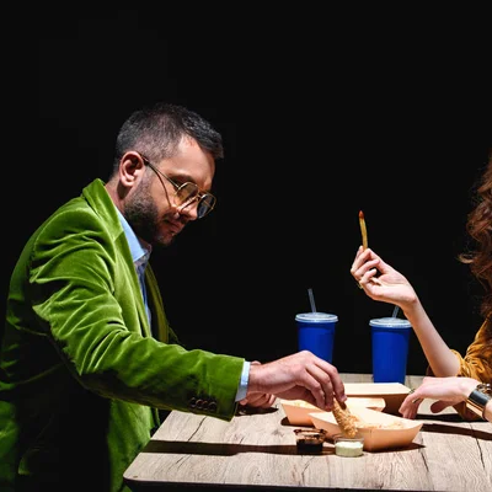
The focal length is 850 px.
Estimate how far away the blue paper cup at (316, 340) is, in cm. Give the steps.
Edge pixels: (327, 313), (328, 362)
Actual span: about 15.8 cm
Span in the image = sqrt((328 - 327)^2 + (362 - 313)^2) = 49 px
Distance = focal length * actual span / span in the image = 850 * 15.8 / 49 = 274.1 cm
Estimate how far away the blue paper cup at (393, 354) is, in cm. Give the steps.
Edge pixels: (391, 317), (388, 382)
Actual span: about 21.9 cm
Span in the image = sqrt((391 - 388)^2 + (382 - 317)^2) = 65 px
Distance = focal length * actual span / span in the image = 850 * 21.9 / 65 = 286.4 cm
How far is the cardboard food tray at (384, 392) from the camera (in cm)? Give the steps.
Edge pixels: (345, 391), (410, 392)
Actual span: about 19.2 cm
Span in the image = sqrt((410 - 345)^2 + (392 - 391)^2) = 65 px
Distance = focal length * actual span / span in the image = 850 * 19.2 / 65 = 251.1 cm
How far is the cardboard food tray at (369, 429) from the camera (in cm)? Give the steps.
Edge pixels: (309, 415), (414, 439)
Actual span: about 26.6 cm
Span in the image = sqrt((414 - 309)^2 + (439 - 415)^2) = 108 px
Distance = focal length * actual span / span in the image = 850 * 26.6 / 108 = 209.4 cm
